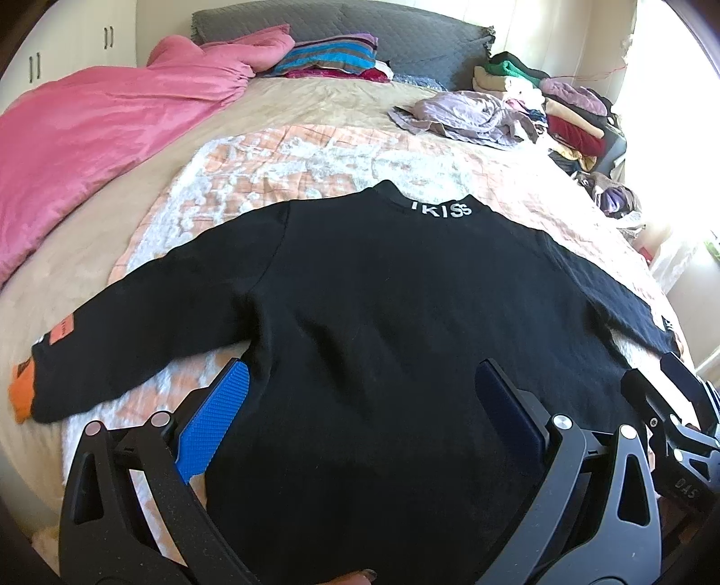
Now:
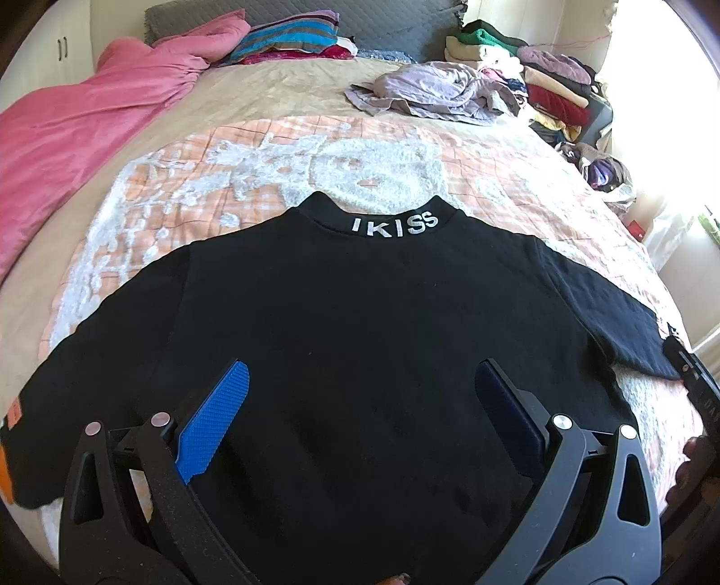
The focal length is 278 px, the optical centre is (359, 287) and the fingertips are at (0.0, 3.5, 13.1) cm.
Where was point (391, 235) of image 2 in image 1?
[439, 215]
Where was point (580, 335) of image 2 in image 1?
[580, 299]
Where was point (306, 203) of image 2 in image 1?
[379, 185]
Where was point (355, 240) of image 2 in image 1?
[414, 214]
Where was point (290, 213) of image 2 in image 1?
[367, 190]
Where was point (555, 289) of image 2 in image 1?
[559, 266]
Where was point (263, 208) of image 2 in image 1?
[339, 188]
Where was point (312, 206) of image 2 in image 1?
[383, 187]
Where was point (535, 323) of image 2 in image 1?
[543, 285]
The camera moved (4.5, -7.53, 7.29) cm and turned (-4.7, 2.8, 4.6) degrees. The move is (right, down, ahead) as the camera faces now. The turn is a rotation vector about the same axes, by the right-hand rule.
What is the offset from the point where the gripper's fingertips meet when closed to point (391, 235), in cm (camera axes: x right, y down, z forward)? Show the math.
Same point in image 1: (439, 215)
Lens distortion: too large to triangulate
Depth ≈ 24.8 cm
Right of the camera = (x - centre x) * depth / focal length = (391 - 359) * 24.8 / 278 = 2.9 cm
Down from the camera = (y - centre y) * depth / focal length = (235 - 287) * 24.8 / 278 = -4.6 cm
From the fingertips = (right, down, depth) - fingertips = (2.9, -4.6, 24.8) - (0.0, 3.5, 13.1) = (2.9, -8.1, 11.7) cm
Would closing now pinch that exact spot? no
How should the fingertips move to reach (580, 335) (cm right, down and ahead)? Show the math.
Same point in image 1: (580, 299)
Lens distortion: too large to triangulate
Depth ≈ 20.2 cm
Right of the camera ≈ 21.3 cm
Down from the camera ≈ 4.7 cm
From the fingertips = (right, down, depth) - fingertips = (21.3, 4.7, 20.2) - (0.0, 3.5, 13.1) = (21.3, 1.2, 7.1) cm
Would closing now pinch that exact spot? no
